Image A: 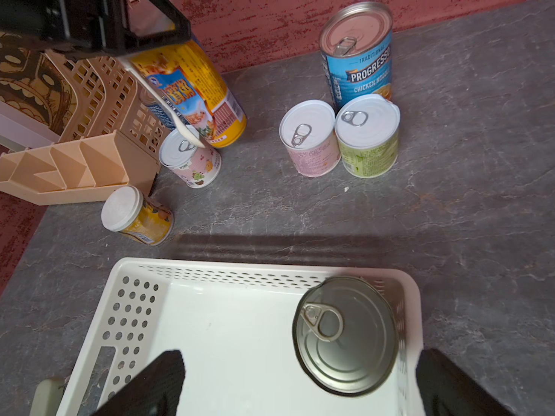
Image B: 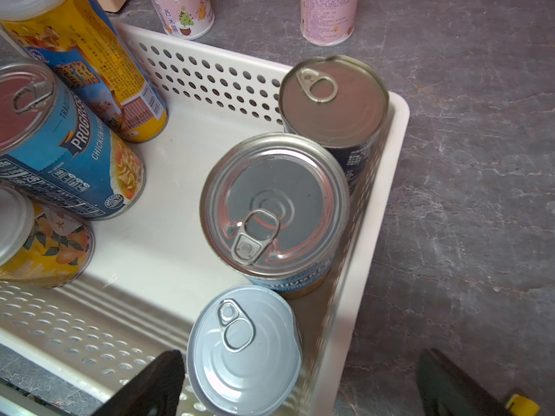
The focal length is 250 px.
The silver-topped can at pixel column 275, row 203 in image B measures 86 mm across.
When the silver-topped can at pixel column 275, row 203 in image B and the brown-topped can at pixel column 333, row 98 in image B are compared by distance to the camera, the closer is the silver-topped can.
